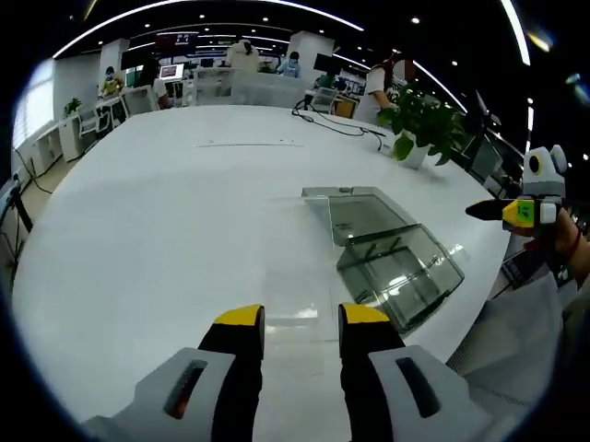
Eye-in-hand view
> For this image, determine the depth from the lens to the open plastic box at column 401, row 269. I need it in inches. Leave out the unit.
9.8
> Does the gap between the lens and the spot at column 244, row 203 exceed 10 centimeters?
yes
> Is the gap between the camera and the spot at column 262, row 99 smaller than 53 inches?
yes
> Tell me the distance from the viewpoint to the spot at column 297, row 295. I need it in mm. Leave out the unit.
194
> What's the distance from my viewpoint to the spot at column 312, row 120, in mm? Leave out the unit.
825
